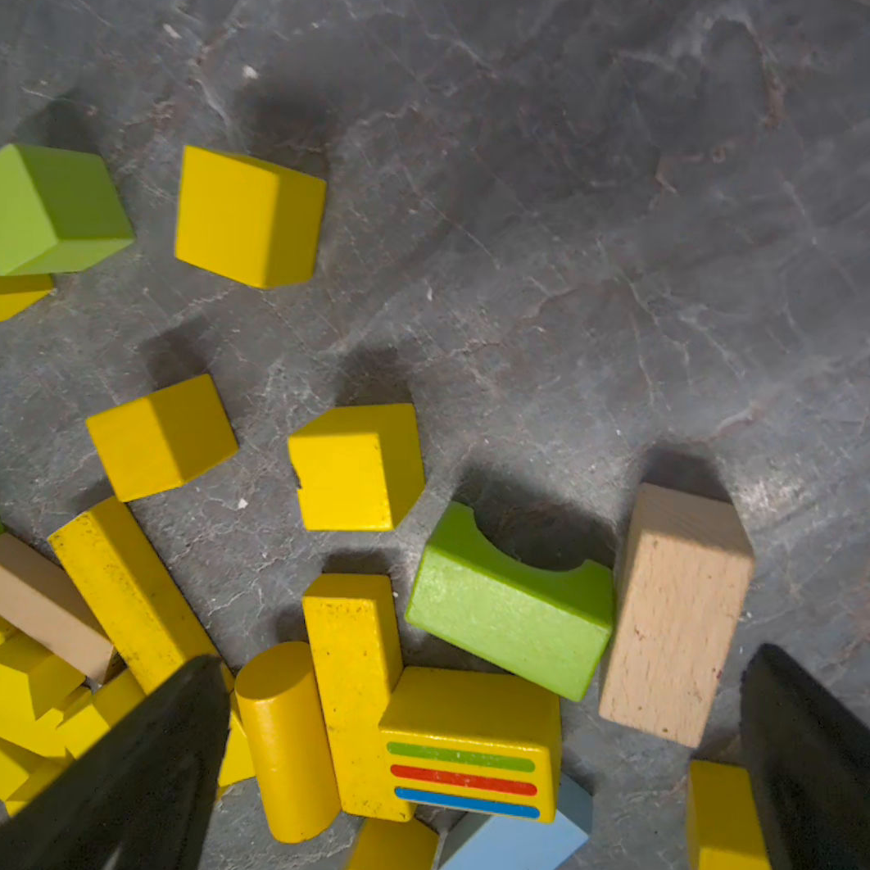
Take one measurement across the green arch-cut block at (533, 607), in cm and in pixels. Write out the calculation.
Actual size ≈ 5.8 cm
Edges: (422, 559), (608, 641)
Size in the image = √((608 - 422)² + (641 - 559)²) = 203 px
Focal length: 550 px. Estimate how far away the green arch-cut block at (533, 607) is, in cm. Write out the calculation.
Depth = focal length · actual size / size in the image = 550 · 5.8 / 203 = 15.7 cm
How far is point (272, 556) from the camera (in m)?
0.22
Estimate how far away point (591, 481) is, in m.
0.18
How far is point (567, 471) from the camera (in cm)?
17.9
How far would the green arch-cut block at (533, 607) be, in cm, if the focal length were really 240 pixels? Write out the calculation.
Depth = focal length · actual size / size in the image = 240 · 5.8 / 203 = 6.9 cm
